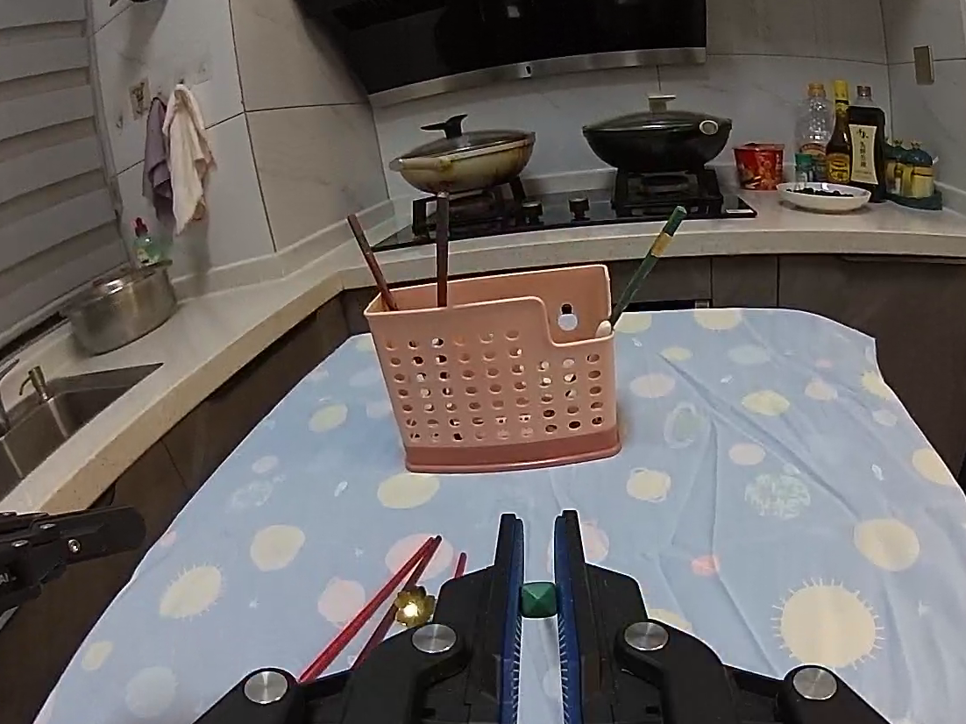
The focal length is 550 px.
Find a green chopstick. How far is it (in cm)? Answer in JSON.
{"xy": [661, 242], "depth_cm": 35.8}
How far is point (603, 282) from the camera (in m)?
0.432
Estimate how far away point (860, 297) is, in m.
0.850
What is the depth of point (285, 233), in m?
1.012
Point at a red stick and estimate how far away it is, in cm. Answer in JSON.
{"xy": [330, 653], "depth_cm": 29.7}
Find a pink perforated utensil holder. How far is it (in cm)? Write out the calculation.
Pixel: (505, 376)
Edges: (387, 386), (614, 360)
Apparent span = sqrt((614 - 387)^2 + (386 - 360)^2) = 228 px
Physical span: about 18.1 cm
Depth = focal length * physical span / apparent span = 550 * 18.1 / 228 = 43.7 cm
